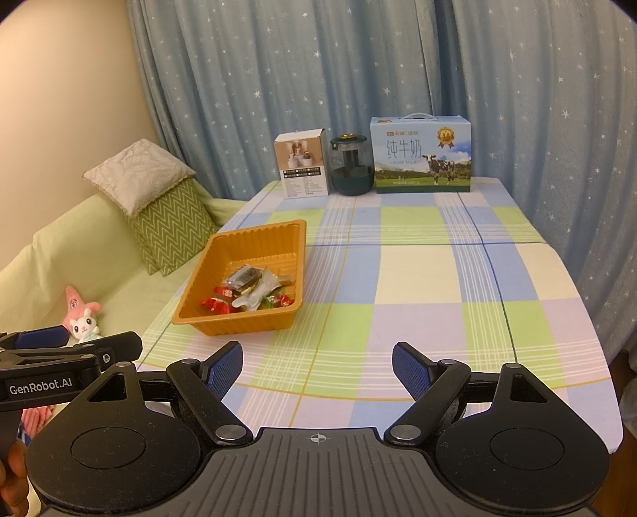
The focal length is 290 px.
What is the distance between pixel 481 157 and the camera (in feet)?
2.714

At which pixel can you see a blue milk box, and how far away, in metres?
(421, 155), 0.722 metres

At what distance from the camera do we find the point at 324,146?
2.598 ft

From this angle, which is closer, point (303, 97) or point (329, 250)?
point (329, 250)

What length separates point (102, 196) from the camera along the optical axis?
3.729 feet

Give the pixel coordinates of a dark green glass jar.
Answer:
(351,166)

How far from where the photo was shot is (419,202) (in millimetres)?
738

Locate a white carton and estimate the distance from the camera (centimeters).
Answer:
(301,168), 81.5 centimeters

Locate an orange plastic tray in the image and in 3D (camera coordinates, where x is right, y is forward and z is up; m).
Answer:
(235, 242), at (-0.179, 0.631, 0.071)

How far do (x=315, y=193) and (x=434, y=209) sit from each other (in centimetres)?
34.8

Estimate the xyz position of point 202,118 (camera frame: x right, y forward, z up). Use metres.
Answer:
(-0.620, 1.366, 0.846)

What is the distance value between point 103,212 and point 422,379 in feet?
4.939

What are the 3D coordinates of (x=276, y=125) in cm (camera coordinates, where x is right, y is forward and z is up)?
(-17.5, 116.6, 64.7)

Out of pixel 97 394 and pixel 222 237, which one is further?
pixel 222 237

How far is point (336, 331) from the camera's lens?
451 millimetres

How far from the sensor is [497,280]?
467mm

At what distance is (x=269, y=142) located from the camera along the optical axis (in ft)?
4.010

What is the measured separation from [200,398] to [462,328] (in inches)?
16.56

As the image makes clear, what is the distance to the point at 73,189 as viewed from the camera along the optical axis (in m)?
1.094

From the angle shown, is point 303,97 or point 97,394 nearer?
point 97,394

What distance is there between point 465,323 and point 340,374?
0.673 feet
